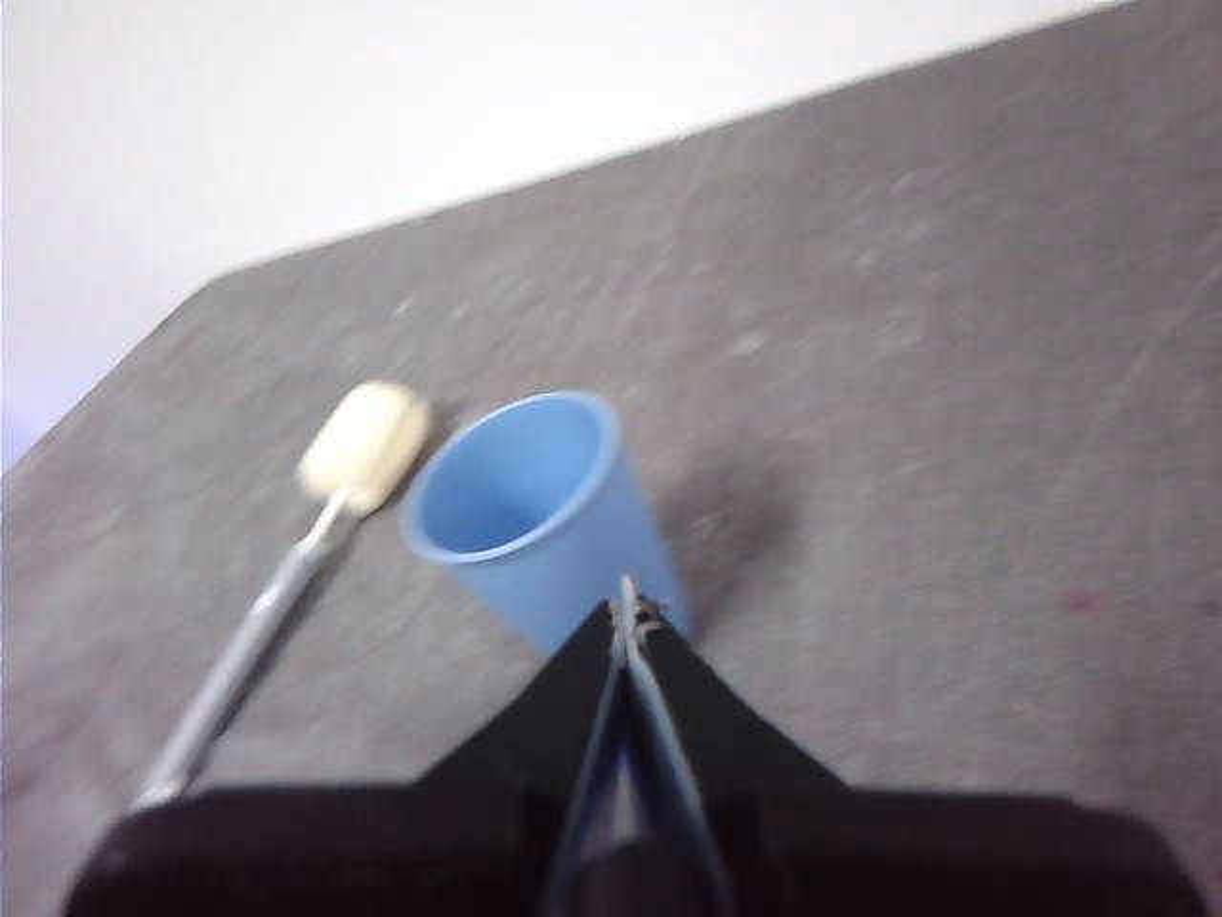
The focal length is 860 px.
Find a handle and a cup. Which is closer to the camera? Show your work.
Handle: at (218, 698), depth: about 43.6 cm
Cup: at (527, 505), depth: about 35.7 cm
Comparison: 35.7 < 43.6
Closer to the camera: cup
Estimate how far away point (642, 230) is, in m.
0.644
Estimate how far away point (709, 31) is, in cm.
67.6
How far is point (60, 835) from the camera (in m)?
0.426
